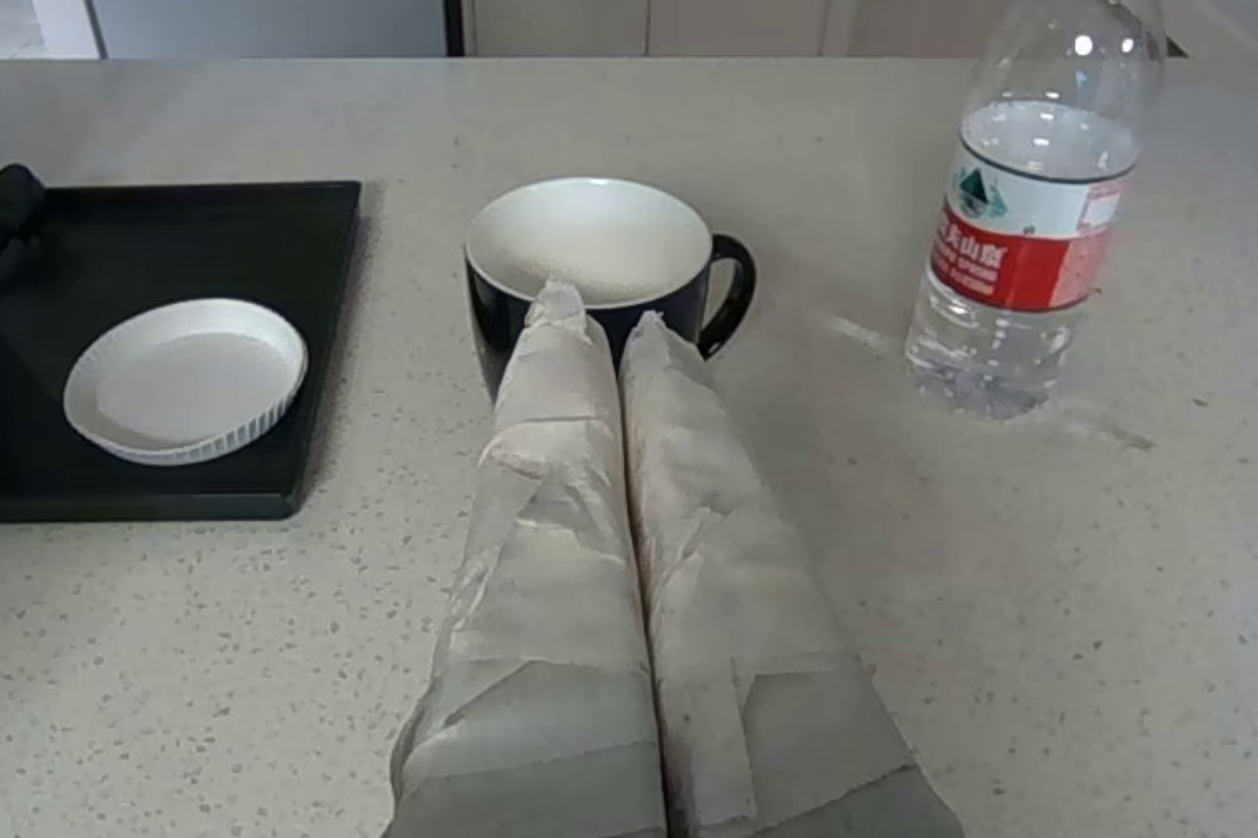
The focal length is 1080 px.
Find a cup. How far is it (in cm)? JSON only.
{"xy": [591, 248], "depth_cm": 45.3}
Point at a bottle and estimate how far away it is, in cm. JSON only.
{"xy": [1033, 163], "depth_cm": 38.4}
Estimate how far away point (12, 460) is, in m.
0.438
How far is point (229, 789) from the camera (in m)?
0.335
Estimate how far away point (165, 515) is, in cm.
41.4
